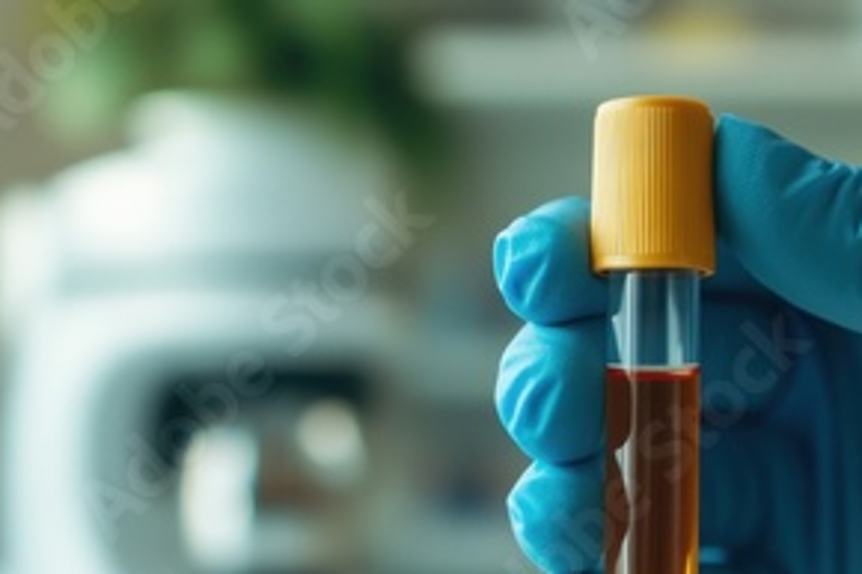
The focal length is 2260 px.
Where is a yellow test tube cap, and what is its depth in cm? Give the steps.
Location: (652, 185)
Edges: (652, 96), (652, 266)
Apparent size = 266 - 96 = 170 px
True size ≈ 2.7 cm
Distance = focal length · true size / apparent size = 2260 · 2.7 / 170 = 35.9 cm
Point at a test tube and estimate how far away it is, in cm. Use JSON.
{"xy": [649, 435], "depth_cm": 36.8}
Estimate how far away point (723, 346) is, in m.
0.414
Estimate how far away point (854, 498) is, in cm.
42.9
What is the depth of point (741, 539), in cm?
43.3
